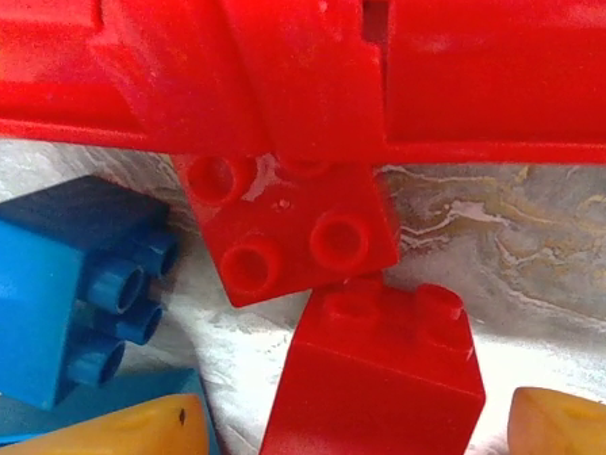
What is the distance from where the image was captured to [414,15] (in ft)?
0.168

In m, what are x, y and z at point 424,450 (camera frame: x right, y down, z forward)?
(0.019, 0.035, 0.082)

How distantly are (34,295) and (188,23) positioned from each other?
58mm

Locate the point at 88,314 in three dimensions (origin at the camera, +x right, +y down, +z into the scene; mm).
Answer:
(-37, 15, 94)

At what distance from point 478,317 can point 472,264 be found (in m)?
0.012

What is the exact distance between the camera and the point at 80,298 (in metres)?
0.089

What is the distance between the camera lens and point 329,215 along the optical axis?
0.279 ft

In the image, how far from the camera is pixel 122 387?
11.8cm

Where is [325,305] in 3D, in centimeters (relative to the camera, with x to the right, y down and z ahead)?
(0.4, 1.3, 8.6)

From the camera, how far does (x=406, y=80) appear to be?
0.185 ft

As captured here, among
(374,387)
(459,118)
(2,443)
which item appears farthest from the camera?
(2,443)

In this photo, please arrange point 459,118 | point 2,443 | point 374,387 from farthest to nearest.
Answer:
point 2,443 > point 374,387 > point 459,118

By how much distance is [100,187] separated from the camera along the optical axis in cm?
11.2

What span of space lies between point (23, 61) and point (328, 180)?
0.044m

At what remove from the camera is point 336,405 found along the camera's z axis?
0.084 m

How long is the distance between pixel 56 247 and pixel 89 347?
0.067 feet

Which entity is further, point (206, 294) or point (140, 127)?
point (206, 294)

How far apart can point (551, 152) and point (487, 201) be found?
3.7 centimetres

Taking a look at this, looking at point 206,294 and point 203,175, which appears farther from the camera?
point 206,294

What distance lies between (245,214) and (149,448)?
0.123 feet

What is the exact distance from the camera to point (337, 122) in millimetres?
64

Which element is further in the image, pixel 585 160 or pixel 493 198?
pixel 493 198

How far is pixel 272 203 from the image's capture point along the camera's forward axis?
0.288ft
